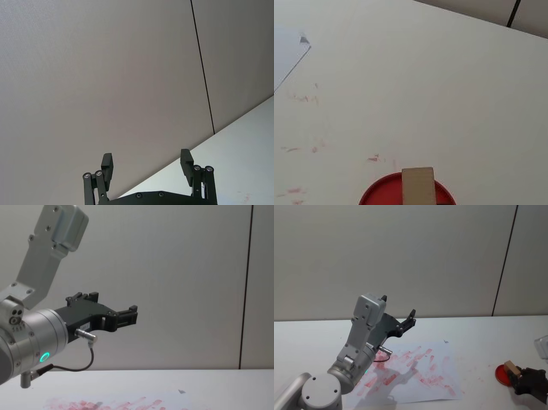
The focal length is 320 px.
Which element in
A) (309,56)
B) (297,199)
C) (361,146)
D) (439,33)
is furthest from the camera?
(439,33)

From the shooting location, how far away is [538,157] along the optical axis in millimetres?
241

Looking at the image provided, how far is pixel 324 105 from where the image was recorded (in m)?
0.257

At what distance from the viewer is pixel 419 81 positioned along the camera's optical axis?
0.280 m

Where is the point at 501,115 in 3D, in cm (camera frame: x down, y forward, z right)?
(1.1, 26.2, 7.5)

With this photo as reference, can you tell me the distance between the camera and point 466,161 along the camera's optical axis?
23.4 centimetres

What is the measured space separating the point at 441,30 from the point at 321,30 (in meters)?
0.119

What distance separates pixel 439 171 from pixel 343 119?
8.7 cm

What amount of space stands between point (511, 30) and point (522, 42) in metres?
0.020

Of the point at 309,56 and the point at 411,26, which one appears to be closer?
the point at 309,56

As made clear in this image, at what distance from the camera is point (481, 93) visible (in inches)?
10.84

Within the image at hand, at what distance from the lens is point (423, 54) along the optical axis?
30.2 centimetres

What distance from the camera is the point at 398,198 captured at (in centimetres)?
19.9

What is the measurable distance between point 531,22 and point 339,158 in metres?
0.246

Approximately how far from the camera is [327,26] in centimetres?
32.0

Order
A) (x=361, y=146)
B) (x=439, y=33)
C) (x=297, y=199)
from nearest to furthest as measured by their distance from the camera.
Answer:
(x=297, y=199)
(x=361, y=146)
(x=439, y=33)

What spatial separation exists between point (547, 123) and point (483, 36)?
4.39 inches

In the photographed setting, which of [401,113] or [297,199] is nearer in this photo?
[297,199]

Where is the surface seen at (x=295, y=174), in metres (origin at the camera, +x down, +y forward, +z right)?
(0.050, 0.216, -0.081)

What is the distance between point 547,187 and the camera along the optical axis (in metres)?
0.226

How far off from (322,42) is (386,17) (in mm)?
72

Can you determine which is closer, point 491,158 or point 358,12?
point 491,158

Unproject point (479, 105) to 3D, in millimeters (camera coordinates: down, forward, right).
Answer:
(3, 267, 58)
